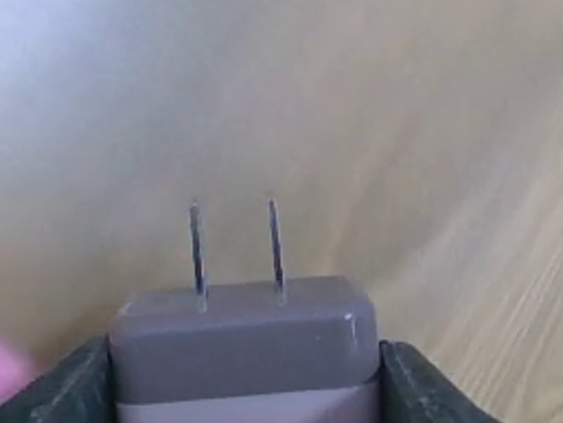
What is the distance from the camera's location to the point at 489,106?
22.2cm

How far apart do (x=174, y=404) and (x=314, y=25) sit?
106 mm

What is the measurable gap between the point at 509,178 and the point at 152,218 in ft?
0.316

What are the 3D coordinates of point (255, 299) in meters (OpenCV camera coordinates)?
(-0.004, 0.014, 0.135)

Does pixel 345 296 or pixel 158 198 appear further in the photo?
pixel 158 198

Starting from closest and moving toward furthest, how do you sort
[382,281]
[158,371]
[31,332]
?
[158,371] → [31,332] → [382,281]

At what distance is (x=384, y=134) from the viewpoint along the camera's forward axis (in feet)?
0.689

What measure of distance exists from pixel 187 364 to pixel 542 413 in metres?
0.137

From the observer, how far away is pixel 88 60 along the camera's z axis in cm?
18.1

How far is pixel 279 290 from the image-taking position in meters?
0.139

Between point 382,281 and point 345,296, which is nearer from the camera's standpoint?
point 345,296

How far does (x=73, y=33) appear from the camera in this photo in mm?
180

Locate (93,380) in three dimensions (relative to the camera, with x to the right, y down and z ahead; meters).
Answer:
(-0.027, 0.025, 0.123)

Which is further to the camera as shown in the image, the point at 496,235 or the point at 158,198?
the point at 496,235

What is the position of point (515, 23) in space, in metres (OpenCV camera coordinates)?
(0.061, -0.049, 0.226)

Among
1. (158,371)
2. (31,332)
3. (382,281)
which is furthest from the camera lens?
(382,281)

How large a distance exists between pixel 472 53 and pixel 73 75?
0.330 ft

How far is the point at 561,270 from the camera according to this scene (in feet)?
0.762

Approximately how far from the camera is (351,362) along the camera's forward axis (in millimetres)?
129

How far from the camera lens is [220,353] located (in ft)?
0.416

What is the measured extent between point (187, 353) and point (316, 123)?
0.292ft

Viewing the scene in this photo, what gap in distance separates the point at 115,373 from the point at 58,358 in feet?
0.175

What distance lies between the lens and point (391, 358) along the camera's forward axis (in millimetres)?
132
